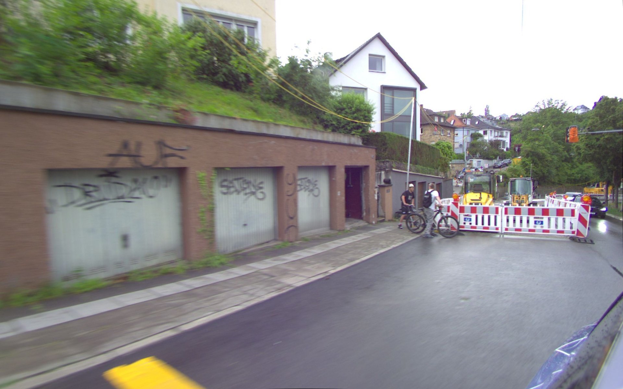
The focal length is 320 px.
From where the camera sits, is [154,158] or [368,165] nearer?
[154,158]

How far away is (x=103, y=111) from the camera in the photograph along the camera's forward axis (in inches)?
213

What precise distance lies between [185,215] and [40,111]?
9.24 feet

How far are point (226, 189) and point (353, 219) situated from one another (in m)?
7.66

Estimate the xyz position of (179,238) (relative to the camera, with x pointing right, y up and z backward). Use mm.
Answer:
(-2542, -919, -6430)

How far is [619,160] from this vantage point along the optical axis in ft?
88.8

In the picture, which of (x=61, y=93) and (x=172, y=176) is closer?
(x=61, y=93)

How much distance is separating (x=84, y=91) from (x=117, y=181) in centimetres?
147

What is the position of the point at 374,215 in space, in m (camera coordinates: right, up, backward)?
(2.92, -1.01, -13.92)

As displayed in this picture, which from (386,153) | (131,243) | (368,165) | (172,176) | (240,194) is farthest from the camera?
(386,153)

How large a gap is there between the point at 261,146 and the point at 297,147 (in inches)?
58.2

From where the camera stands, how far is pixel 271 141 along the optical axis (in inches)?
317

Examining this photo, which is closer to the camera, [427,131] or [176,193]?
[176,193]

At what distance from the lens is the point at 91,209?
5.13 m

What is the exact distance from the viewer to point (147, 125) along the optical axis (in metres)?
5.55

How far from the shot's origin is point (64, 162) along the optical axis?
15.1ft

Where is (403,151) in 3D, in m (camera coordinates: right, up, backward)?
(5.51, 2.15, -18.51)

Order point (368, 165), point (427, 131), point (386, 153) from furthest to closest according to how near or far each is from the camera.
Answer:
point (427, 131) > point (386, 153) > point (368, 165)

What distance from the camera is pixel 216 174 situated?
7.21 meters

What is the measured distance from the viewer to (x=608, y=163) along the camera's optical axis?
3004cm

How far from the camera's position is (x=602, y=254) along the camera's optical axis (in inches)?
308

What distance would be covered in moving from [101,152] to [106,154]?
0.26ft

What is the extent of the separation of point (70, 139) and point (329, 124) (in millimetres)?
14495
